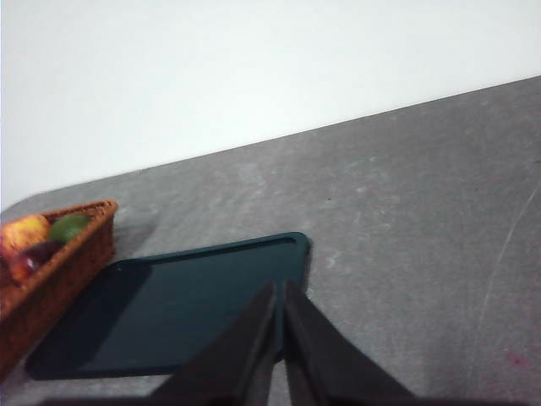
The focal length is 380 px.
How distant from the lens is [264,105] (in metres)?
0.719

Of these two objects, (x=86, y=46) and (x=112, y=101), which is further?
(x=112, y=101)

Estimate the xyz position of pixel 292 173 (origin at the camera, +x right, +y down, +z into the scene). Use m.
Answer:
(0.024, -0.042, 0.572)

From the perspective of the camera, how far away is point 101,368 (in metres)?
0.326

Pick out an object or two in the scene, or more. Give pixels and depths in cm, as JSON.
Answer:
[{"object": "dark tray", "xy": [170, 309], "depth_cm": 37.2}]

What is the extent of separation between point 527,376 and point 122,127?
0.776 meters

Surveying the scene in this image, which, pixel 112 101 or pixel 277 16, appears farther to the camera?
pixel 112 101

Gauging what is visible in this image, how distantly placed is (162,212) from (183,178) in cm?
12.5

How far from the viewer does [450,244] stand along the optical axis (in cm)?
33.5

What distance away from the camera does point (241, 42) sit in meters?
0.666

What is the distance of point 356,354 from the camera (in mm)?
79

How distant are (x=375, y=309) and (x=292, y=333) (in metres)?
0.220

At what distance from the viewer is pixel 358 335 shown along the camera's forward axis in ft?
0.924

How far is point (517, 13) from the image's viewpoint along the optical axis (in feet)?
1.922

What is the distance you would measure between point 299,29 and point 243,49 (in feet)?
0.338

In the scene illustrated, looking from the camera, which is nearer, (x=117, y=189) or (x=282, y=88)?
(x=282, y=88)

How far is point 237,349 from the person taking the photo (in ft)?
0.265

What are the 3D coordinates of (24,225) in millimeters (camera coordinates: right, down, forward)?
(-332, 31, 505)
